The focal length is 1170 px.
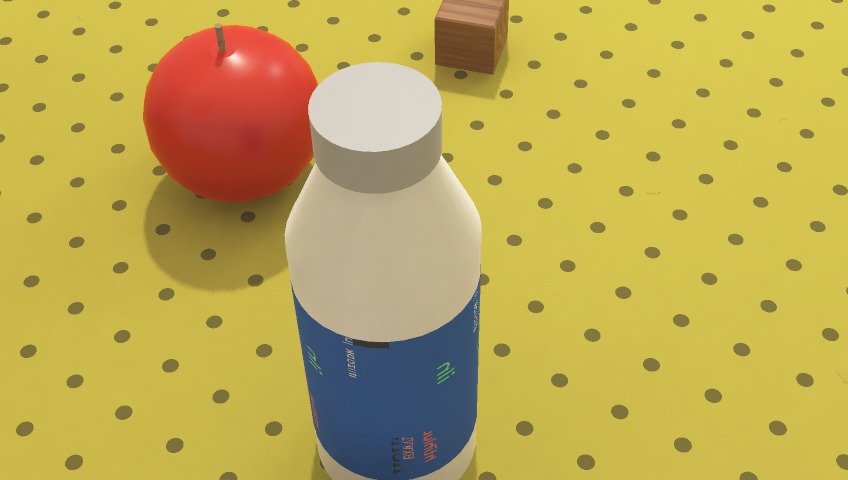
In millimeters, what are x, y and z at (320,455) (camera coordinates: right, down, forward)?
(-31, 65, 356)

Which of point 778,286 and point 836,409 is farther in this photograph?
point 778,286

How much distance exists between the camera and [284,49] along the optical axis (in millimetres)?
409

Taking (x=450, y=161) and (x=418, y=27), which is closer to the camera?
(x=450, y=161)

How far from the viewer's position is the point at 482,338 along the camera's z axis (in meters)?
0.389

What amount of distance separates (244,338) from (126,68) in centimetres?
15.4

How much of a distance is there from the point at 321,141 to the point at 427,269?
4.1cm

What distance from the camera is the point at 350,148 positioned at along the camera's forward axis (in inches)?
9.99

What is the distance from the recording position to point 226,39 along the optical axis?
0.403m

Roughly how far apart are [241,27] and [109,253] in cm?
9.3

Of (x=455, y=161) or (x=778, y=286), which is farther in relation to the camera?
(x=455, y=161)

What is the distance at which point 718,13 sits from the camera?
1.648 ft

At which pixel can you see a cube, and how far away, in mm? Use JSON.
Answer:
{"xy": [471, 34], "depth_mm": 465}

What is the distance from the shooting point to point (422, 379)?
0.992 ft

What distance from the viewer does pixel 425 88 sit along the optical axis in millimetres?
266

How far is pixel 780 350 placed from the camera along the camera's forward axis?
1.260 feet

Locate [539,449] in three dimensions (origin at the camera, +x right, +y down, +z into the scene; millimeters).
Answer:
(36, 64, 361)

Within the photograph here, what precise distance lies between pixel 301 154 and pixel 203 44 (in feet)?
0.165
